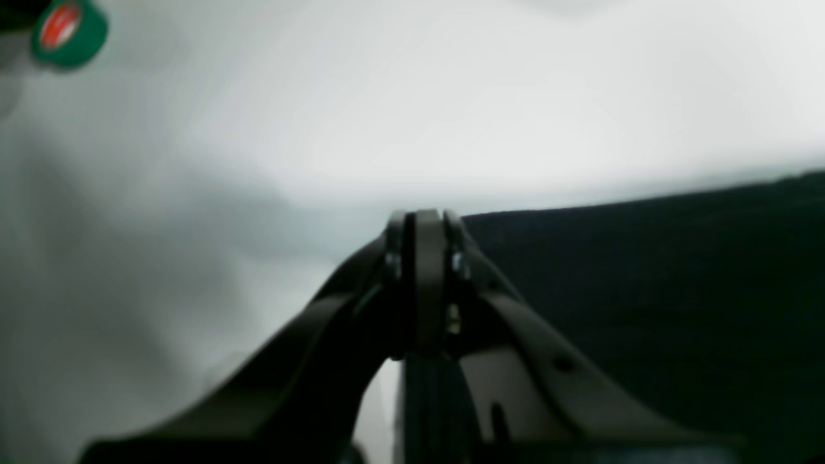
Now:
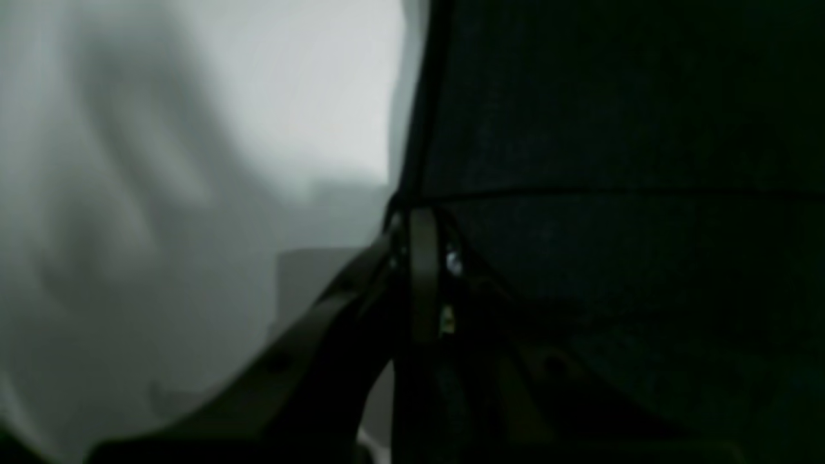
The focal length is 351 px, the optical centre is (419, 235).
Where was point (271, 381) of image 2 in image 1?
on the gripper
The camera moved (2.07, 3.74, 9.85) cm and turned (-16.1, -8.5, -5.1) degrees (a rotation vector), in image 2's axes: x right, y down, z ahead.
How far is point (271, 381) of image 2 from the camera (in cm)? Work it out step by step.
Same point in image 1: it moves with the camera, so can't triangulate
Depth by eye: about 5.8 cm
